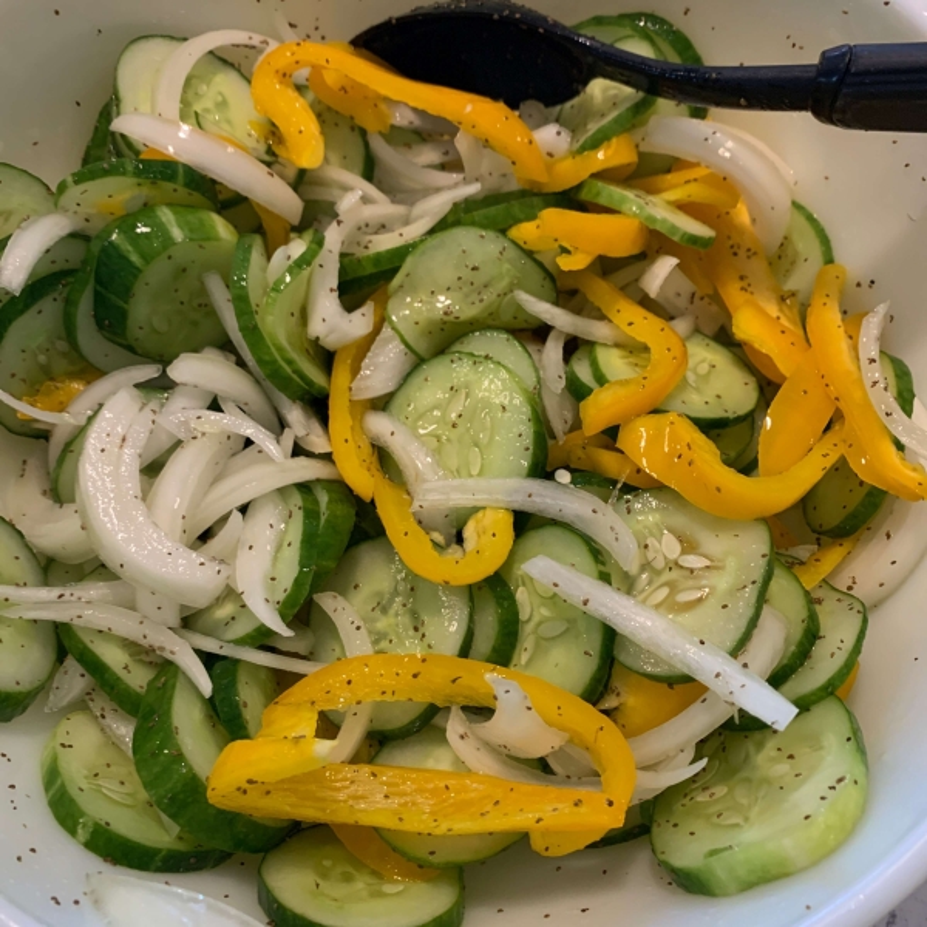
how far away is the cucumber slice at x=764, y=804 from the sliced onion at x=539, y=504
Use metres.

They're about 0.075 metres apart.

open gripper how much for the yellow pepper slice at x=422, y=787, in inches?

My estimate is 1.3 inches.

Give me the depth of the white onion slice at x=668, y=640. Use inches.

Maybe 9.9 inches.

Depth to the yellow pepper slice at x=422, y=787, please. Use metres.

Roughly 0.246 metres from the viewpoint.

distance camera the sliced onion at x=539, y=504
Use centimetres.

26.7 centimetres.

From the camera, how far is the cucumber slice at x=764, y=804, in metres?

Looks like 0.250 metres.

